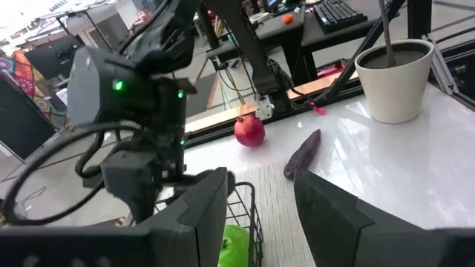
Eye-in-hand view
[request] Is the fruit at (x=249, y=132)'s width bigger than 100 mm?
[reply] No
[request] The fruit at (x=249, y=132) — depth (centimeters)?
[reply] That's 59.8 cm.
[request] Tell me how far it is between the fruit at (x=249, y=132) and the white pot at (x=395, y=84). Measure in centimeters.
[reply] About 31.9 cm, straight-line.
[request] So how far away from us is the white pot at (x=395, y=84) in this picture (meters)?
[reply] About 0.448 m.
